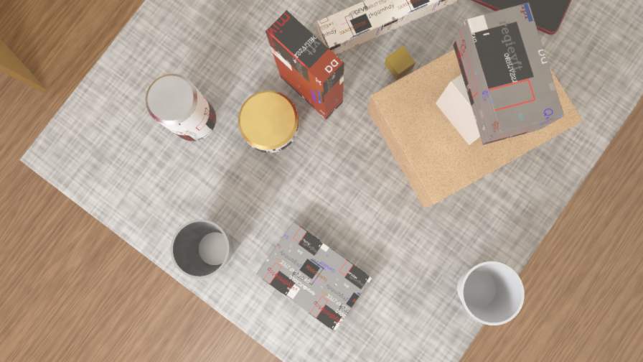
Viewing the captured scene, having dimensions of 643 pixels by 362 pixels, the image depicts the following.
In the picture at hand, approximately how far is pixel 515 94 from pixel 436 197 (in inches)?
7.82

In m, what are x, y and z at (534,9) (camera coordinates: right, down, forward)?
(0.310, -0.250, 0.839)

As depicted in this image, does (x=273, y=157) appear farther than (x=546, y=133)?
Yes

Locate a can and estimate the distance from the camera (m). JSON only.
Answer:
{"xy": [180, 107], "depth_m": 0.720}

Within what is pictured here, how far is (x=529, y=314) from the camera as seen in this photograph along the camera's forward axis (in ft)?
5.017

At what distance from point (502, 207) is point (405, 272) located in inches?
6.52

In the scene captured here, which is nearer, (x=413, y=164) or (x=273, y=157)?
(x=413, y=164)

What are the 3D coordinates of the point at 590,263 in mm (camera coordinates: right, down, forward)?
(722, 222, 1540)

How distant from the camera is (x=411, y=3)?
812mm

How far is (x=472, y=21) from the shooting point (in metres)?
0.582

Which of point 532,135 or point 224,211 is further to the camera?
point 224,211

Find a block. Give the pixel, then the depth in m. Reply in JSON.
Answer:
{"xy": [400, 62], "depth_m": 0.813}

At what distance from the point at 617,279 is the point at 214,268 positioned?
3.983 ft

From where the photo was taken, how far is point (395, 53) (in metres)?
0.815

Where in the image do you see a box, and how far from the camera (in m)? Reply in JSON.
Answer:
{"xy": [307, 64], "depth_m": 0.658}

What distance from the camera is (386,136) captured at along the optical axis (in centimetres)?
80.4

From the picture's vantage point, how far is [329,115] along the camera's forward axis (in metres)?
0.828

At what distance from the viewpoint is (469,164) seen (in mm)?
736

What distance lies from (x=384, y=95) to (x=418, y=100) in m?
0.044

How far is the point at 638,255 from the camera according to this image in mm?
1539
